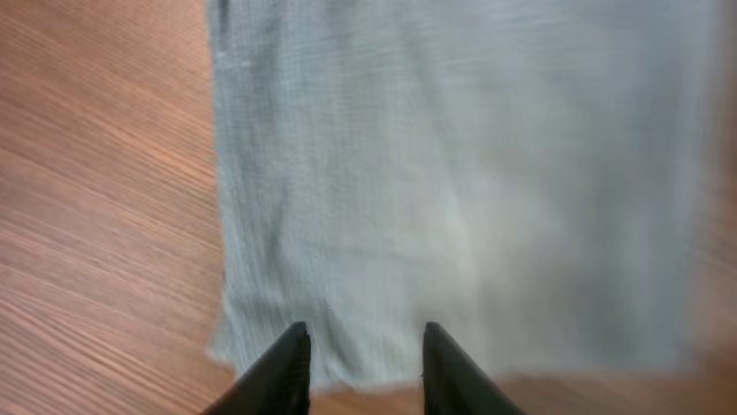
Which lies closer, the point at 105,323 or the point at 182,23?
the point at 182,23

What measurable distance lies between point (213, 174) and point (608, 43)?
0.225m

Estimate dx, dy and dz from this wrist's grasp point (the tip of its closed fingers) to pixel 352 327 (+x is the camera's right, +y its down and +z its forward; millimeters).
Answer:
(-9, 40, 137)

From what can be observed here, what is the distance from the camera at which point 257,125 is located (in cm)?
20.6

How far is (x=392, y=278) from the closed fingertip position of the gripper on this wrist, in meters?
0.130

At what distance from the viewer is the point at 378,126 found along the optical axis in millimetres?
205

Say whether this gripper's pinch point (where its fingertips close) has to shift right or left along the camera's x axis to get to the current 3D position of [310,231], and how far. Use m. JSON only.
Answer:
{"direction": "left", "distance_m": 0.033}

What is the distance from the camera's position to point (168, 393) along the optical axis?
0.802 feet

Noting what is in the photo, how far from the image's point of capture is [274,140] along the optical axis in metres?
0.208

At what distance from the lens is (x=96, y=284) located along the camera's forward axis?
228mm

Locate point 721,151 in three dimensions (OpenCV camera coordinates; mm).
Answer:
(195, -32, 205)

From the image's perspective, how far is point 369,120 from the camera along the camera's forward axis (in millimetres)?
205

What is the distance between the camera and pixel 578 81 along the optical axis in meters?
0.198

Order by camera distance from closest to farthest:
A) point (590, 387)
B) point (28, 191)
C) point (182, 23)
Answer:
point (182, 23), point (28, 191), point (590, 387)

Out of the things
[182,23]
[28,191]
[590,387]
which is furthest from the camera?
[590,387]

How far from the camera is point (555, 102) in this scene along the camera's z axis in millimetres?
201

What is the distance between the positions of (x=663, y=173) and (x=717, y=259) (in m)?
0.065

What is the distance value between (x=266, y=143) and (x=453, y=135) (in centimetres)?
10.3

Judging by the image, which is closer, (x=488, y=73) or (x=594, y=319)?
(x=488, y=73)

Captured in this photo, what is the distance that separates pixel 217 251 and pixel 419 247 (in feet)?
0.395

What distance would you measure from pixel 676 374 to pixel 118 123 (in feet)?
1.213

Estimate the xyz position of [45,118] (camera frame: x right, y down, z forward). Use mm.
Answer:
(-181, -51, 207)

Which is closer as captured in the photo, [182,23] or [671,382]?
[182,23]

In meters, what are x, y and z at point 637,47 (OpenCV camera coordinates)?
(0.141, -0.085, 0.194)

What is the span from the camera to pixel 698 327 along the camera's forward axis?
0.228 metres

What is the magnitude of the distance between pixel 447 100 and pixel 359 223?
0.083 metres

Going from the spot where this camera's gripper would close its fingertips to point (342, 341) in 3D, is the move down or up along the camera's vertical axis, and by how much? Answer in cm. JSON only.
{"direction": "down", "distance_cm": 4.9}
